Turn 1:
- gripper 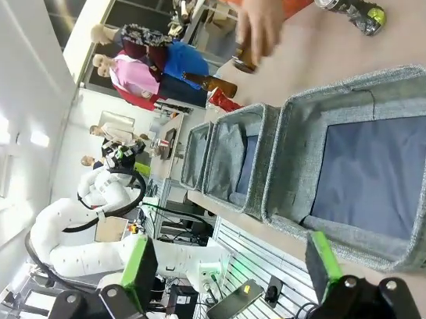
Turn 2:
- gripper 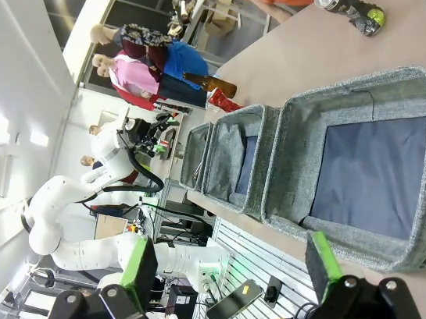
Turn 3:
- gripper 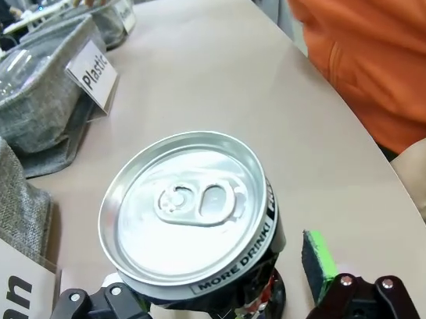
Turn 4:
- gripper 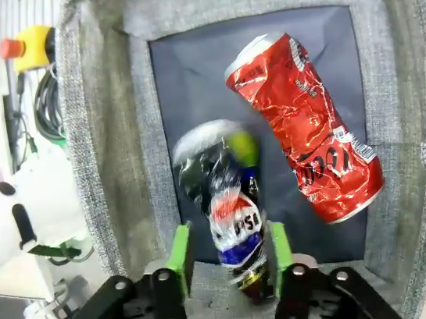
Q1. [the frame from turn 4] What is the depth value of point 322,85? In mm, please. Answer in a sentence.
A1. From the lens, point 322,85 is about 168 millimeters away.

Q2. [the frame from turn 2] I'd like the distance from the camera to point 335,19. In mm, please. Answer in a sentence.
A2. The camera sees point 335,19 at a depth of 517 millimeters.

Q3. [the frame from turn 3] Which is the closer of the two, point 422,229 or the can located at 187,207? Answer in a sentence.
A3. Of the two, point 422,229 and the can located at 187,207, the one nearest the camera is the can located at 187,207.

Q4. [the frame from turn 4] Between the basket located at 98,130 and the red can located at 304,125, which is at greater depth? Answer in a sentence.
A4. Of the basket located at 98,130 and the red can located at 304,125, the more remote from the camera is the basket.

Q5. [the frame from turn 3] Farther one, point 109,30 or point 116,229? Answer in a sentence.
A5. Comparing point 109,30 with point 116,229, the object at greater depth is point 109,30.

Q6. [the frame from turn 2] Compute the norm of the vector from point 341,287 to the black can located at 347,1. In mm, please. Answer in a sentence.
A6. The distance of point 341,287 from the black can located at 347,1 is about 415 millimeters.

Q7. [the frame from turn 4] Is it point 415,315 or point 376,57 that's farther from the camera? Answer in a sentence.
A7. Of point 415,315 and point 376,57, the more remote from the camera is point 376,57.

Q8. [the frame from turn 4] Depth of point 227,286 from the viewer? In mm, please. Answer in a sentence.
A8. Point 227,286 is at a depth of 238 millimeters.

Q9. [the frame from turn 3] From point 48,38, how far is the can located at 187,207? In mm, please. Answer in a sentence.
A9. The actual distance between point 48,38 and the can located at 187,207 is close to 520 millimeters.

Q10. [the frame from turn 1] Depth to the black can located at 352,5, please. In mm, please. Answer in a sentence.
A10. In camera coordinates, the black can located at 352,5 has a depth of 354 millimeters.

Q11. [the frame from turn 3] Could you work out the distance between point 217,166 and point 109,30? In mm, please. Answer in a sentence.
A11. From point 217,166 to point 109,30 it is 541 millimeters.

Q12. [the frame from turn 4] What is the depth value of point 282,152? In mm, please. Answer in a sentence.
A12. The photo places point 282,152 at a depth of 207 millimeters.

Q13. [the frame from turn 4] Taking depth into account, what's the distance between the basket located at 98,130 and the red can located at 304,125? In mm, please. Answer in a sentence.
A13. As the crow flies, the basket located at 98,130 to the red can located at 304,125 is 139 millimeters.

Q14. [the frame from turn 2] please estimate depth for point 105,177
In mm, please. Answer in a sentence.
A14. From the lens, point 105,177 is about 973 millimeters away.

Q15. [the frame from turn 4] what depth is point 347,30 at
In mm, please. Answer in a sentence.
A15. Point 347,30 has a depth from the camera of 170 millimeters.

